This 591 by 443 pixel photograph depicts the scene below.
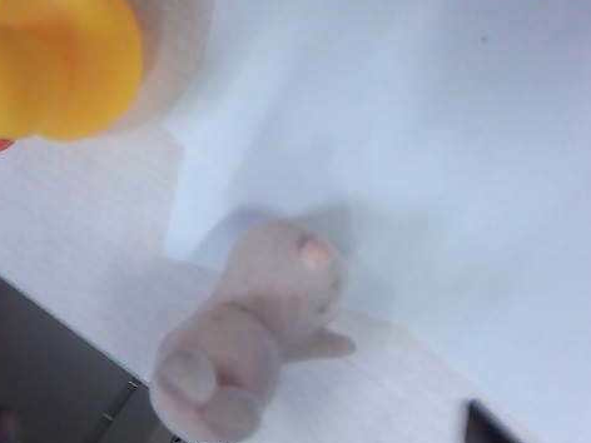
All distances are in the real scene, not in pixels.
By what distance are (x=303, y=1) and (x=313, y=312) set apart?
3.35 inches

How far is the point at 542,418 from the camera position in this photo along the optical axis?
0.560 feet

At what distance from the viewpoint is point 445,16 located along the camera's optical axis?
0.498 feet

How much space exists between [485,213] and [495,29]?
0.05 m

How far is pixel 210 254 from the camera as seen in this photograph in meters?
0.18

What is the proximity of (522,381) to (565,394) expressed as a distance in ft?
0.04

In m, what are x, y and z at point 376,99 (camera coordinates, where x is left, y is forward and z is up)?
(-0.023, 0.159, 0.034)

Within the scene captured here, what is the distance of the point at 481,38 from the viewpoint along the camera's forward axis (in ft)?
0.50

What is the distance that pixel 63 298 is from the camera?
7.32 inches

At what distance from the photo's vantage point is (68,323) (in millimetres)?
187

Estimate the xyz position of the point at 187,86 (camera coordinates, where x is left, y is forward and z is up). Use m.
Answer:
(0.032, 0.167, 0.040)

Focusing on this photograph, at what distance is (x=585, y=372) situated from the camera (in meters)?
0.17

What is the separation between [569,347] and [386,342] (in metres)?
0.05

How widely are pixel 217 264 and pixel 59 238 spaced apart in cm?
5.2

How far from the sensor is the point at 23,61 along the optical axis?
0.13 metres

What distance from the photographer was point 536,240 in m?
0.16

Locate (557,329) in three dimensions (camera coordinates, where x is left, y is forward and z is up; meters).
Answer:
(-0.075, 0.165, -0.031)

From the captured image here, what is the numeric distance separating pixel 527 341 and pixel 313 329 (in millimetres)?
66
